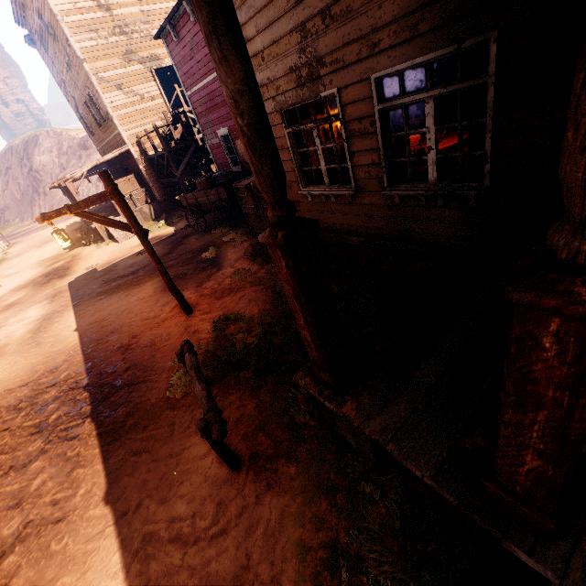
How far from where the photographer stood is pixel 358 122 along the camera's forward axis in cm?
423

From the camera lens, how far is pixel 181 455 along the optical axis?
13.0ft

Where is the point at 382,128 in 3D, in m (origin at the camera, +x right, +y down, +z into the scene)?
(1.22, -2.25, 4.01)

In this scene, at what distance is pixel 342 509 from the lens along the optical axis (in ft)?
9.50

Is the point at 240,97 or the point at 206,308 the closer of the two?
the point at 240,97

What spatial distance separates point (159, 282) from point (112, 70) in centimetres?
1393

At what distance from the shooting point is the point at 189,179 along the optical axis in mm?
19203

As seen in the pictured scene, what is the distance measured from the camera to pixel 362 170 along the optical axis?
464cm

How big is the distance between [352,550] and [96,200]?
6.55m

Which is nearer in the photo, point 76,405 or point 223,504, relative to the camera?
point 223,504

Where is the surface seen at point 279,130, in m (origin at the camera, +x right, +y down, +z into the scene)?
(-0.25, -3.06, 5.52)

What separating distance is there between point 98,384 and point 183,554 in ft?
13.6

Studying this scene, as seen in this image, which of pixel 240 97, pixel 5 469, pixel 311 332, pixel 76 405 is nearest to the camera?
pixel 240 97

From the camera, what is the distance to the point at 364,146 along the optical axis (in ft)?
14.3

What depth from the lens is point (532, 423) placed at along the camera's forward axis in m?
1.31

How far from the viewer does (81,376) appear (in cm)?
630

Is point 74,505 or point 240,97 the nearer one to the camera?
point 240,97

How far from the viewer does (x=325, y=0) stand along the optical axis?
12.0ft

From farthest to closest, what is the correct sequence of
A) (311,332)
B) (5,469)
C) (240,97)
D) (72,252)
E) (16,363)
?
(72,252)
(16,363)
(5,469)
(311,332)
(240,97)

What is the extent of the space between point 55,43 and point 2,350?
1786 centimetres

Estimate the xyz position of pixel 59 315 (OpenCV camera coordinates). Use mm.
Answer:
(-7785, 746, 9750)

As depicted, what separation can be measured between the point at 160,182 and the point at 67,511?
17.5 m

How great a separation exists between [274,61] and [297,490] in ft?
20.0
